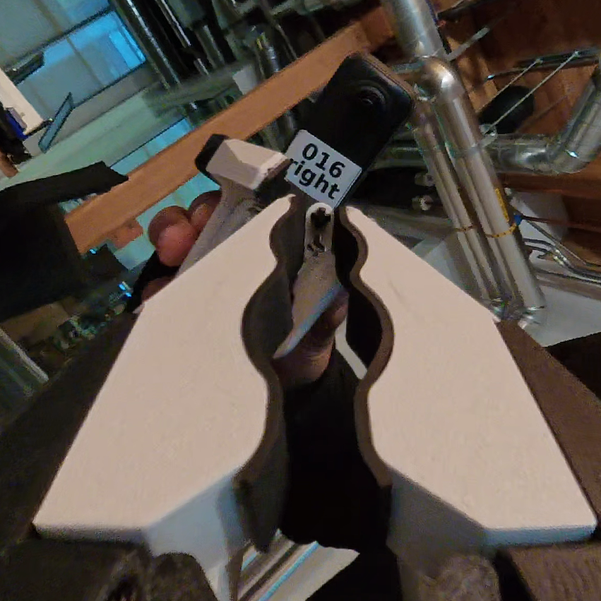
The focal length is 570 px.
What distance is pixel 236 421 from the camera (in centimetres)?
7.9

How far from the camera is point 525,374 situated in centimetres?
8.4

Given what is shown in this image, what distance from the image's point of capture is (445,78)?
2563 mm

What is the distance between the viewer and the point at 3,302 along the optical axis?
2.403 m

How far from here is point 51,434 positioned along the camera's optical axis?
0.078 m

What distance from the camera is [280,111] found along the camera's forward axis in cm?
301.1

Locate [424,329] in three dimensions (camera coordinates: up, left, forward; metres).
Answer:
(-0.004, -0.021, 0.093)

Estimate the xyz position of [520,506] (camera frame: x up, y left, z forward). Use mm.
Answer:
(-24, -26, 67)

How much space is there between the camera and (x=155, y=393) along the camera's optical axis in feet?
0.273

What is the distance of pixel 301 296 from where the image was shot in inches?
7.22

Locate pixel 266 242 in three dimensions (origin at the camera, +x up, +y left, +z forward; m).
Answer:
(0.012, 0.007, 0.115)

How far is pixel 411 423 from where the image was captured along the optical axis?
0.078 m
